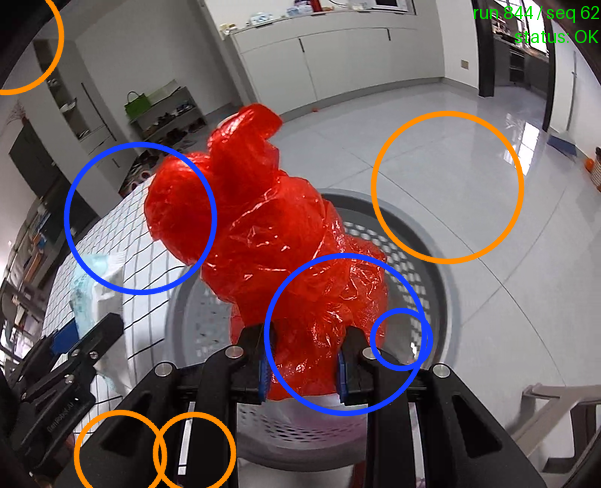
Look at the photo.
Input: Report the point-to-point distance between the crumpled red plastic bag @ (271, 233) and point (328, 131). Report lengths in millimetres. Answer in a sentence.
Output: It's about 1441mm.
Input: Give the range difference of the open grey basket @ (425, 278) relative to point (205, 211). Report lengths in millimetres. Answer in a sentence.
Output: It's 106mm deeper.
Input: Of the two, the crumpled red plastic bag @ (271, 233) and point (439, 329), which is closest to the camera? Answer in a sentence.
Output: The crumpled red plastic bag @ (271, 233) is in front.
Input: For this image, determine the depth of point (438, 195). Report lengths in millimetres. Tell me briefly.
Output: Approximately 786mm.
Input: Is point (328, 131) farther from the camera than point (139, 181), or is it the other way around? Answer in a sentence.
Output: Point (139, 181) lies farther out.
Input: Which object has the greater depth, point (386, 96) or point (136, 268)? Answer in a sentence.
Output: Point (386, 96), it's more distant.
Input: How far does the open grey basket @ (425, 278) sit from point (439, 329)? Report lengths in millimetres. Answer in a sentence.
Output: My estimate is 54mm.
